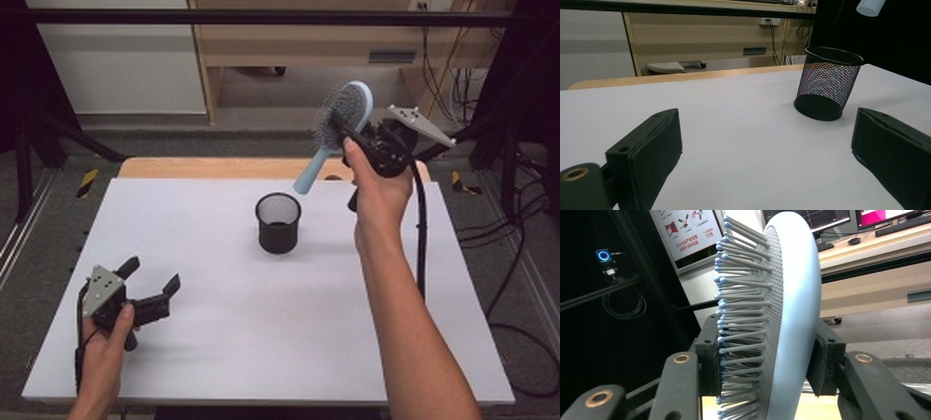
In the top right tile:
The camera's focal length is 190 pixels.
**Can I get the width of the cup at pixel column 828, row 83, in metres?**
~0.078 m

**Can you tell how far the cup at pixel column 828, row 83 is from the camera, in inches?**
~10.8 in

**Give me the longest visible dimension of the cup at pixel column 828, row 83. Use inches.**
~4.8 in

